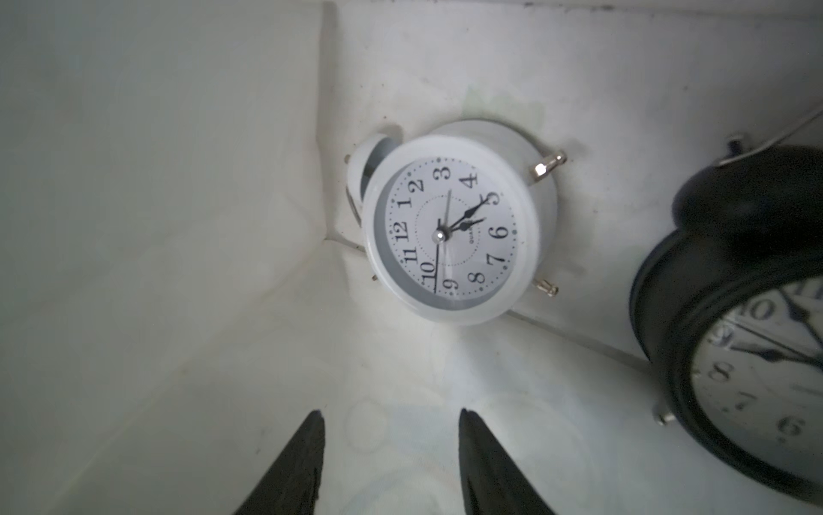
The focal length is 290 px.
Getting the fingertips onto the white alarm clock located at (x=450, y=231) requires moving 21 millimeters to the right, 40 millimeters up and 58 millimeters forward.
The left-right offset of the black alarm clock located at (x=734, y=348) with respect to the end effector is 110 millimeters to the right.
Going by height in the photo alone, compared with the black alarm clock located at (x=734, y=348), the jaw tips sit lower.
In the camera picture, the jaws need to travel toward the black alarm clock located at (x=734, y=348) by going up.
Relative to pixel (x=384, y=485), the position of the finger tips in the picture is higher.
